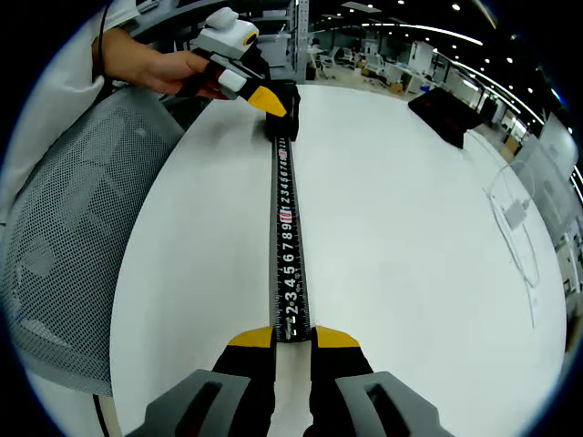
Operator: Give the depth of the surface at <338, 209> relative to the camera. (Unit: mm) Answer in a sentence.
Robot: In camera coordinates, the surface at <338, 209> has a depth of 184 millimeters.
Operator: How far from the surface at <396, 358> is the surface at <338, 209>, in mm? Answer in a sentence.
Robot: The vector from the surface at <338, 209> to the surface at <396, 358> has a length of 145 millimeters.
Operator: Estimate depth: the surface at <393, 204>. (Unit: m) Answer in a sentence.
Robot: The distance between the lens and the surface at <393, 204> is 0.190 meters.
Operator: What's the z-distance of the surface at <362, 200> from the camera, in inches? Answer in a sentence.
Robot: From where the picture was taken, the surface at <362, 200> is about 7.5 inches away.
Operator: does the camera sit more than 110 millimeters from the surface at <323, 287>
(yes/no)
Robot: Yes
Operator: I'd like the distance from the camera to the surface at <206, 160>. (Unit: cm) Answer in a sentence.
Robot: Relative to the camera, the surface at <206, 160> sits at a depth of 23.6 centimeters.
